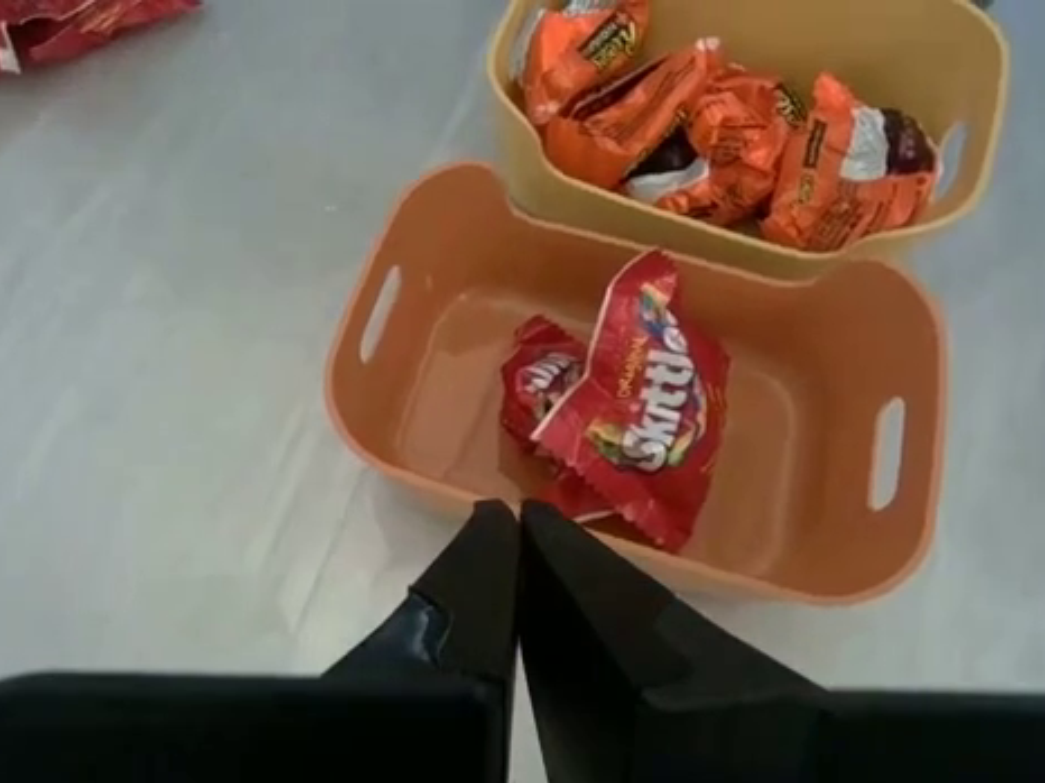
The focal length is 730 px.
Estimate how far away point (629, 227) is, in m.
0.238
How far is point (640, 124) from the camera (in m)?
0.249
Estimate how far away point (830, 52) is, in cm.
26.3
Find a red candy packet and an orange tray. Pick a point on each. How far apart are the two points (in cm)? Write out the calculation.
Red candy packet: at (631, 429), depth: about 20.5 cm
Orange tray: at (835, 346), depth: about 22.3 cm
Difference in the image plane: about 7.3 cm
Depth difference = 22.3 - 20.5 = 1.8 cm
Total distance = sqrt(difference in the image plane^2 + depth difference^2) = sqrt(7.3^2 + 1.8^2) = 7.5 cm
